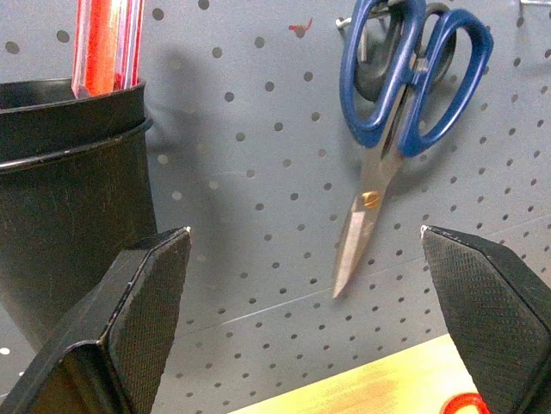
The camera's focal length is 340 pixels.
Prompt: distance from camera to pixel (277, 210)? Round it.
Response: About 23 cm.

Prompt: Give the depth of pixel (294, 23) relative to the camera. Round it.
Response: Maybe 18 cm.

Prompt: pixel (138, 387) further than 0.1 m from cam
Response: No.

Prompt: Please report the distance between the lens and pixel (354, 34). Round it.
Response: It's about 15 cm away.

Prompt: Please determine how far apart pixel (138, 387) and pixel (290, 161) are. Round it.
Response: Straight line: 16 cm.

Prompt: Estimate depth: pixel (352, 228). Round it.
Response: About 22 cm from the camera.

